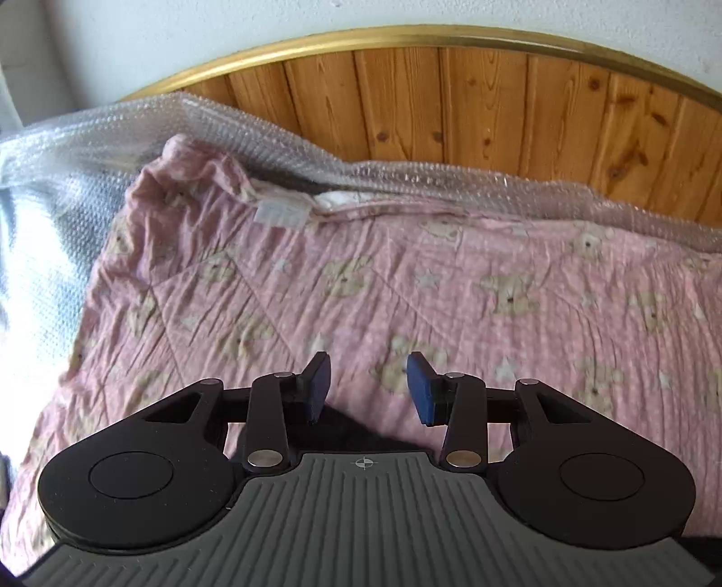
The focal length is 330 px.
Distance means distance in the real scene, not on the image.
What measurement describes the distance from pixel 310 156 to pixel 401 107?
4.53 inches

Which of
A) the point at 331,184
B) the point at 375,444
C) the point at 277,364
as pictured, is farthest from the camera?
the point at 331,184

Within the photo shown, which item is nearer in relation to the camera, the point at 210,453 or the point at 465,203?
the point at 210,453

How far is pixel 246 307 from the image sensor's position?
35.7 centimetres

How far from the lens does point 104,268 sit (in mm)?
357

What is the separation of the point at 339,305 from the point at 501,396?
267 mm

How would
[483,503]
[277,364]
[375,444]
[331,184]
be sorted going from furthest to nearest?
[331,184] → [277,364] → [375,444] → [483,503]

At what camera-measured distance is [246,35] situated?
0.969 ft

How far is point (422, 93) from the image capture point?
0.307m

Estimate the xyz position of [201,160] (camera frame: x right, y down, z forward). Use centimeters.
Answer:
(-20.3, -16.1, 35.2)

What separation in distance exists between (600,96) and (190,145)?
1.499ft

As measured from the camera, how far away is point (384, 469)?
0.056 m

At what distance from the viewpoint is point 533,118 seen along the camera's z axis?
0.937 feet

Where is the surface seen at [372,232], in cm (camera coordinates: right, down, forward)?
(0.5, -7.1, 38.9)

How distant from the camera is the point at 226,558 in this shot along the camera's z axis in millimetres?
34

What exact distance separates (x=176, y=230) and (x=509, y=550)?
0.454 m

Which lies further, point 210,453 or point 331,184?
point 331,184

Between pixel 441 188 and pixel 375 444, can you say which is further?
pixel 441 188

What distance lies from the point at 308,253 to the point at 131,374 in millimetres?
264

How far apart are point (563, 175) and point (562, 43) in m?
0.155

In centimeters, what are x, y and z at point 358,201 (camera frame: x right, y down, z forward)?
(-1.0, -10.7, 38.1)

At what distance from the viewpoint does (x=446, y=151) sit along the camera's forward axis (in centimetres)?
35.4

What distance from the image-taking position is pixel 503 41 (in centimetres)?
23.3
